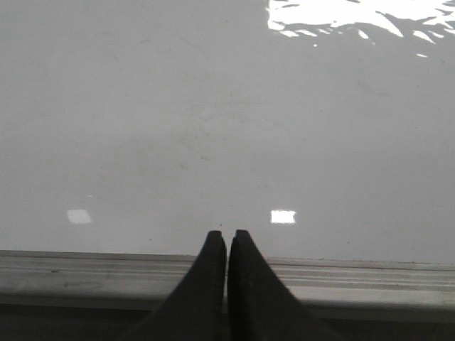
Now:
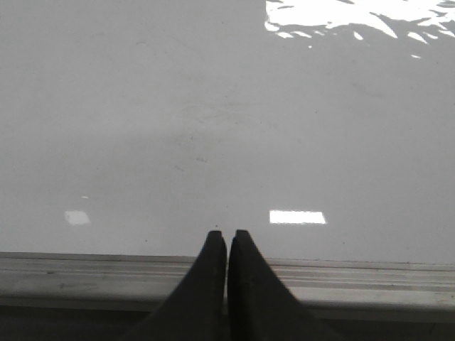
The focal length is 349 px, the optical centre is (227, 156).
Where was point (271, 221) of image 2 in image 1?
[273, 221]
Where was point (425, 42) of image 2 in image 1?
[431, 41]
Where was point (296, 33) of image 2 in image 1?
[301, 31]
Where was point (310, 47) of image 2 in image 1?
[315, 45]
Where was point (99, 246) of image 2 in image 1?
[103, 244]
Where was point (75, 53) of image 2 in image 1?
[79, 52]
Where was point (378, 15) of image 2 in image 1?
[384, 14]
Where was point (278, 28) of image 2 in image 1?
[283, 26]
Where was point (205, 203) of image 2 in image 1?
[209, 202]
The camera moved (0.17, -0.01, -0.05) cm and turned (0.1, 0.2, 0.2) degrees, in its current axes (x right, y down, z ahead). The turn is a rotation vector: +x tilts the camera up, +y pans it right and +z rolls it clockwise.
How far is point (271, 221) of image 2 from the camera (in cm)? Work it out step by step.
Match in image 1: (273, 221)
Lens distortion: small
With the camera's turn undone = (273, 221) rotated by (-0.1, -0.2, -0.2) degrees = (272, 221)
Shift in x = 272 - 271 = 1 px, too small to triangulate
Estimated depth: about 17.2 cm
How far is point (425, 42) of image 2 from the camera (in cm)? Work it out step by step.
Match in image 1: (431, 41)
Lens distortion: small
With the camera's turn undone = (431, 41) rotated by (-0.1, -0.2, -0.2) degrees = (429, 41)
Shift in x = 429 - 425 = 4 px, too small to triangulate
Estimated depth: about 17.2 cm
